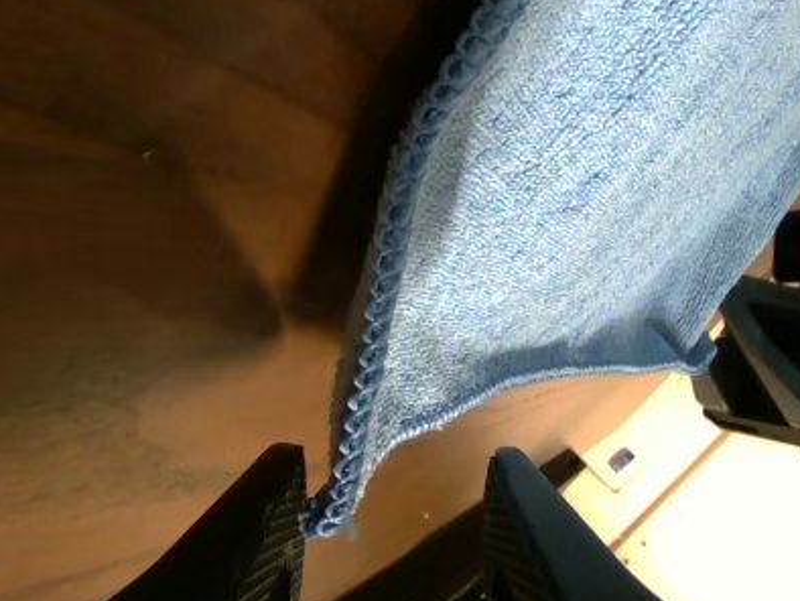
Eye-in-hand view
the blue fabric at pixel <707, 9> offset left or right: right: 5.9 cm
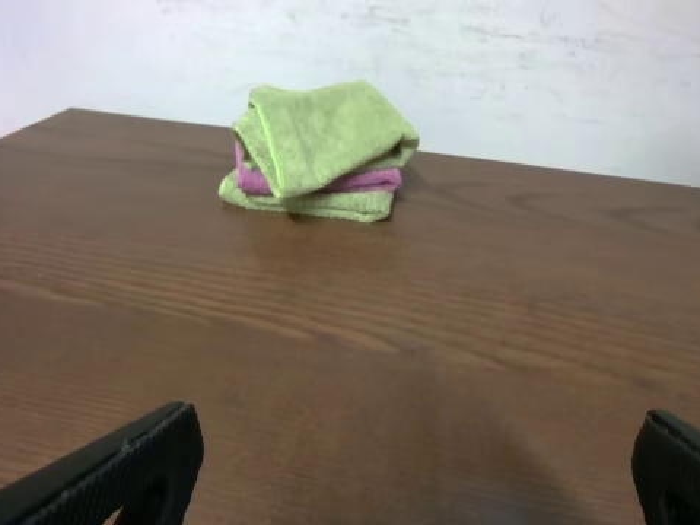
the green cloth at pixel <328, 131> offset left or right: left: 8.2 cm
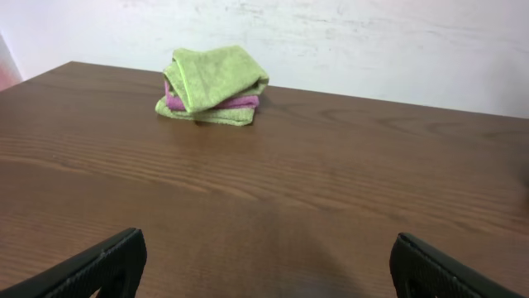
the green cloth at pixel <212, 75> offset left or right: left: 9.0 cm
